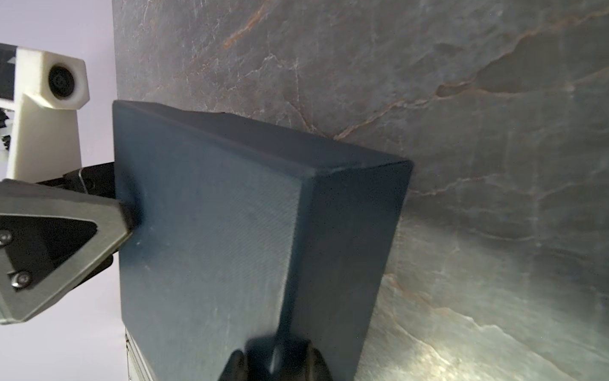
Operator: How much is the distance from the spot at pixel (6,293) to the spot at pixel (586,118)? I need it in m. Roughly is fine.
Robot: 0.24m.
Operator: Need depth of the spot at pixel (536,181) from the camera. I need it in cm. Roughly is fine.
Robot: 10cm.
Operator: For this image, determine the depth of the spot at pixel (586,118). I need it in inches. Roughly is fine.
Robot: 4in.
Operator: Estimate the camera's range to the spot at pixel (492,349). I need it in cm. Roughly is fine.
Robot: 11cm.
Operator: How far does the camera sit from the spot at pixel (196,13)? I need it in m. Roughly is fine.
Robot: 0.26m.
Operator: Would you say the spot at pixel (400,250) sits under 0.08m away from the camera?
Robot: No.
